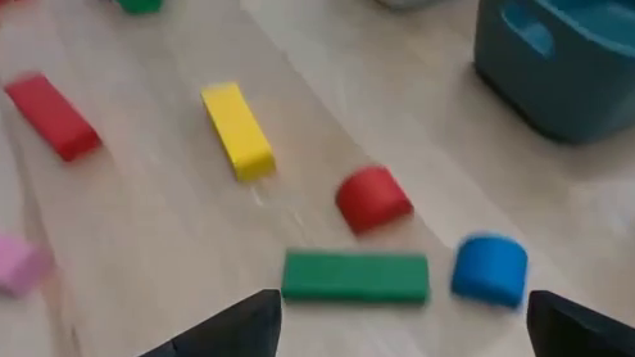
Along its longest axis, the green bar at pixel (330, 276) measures 7.2 cm.
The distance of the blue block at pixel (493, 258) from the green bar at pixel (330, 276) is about 8.3 cm.
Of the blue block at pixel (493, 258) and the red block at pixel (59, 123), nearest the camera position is the blue block.
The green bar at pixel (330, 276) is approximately 2.5 cm in width.
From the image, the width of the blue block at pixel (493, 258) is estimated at 3.5 cm.
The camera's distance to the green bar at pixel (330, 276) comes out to 20.8 cm.
